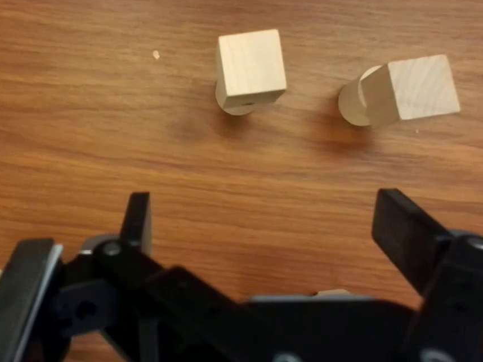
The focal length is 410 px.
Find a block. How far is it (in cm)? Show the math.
Location: (251, 87)
Edge pixels: (218, 77), (284, 68)
Span in the image = √((284 - 218)² + (77 - 68)²) = 67 px
Real span ≈ 3.2 cm
Distance = focal length × real span / span in the image = 410 × 3.2 / 67 = 19.6 cm
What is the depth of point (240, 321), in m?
0.08
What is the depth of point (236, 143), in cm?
26.0
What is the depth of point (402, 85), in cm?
19.8
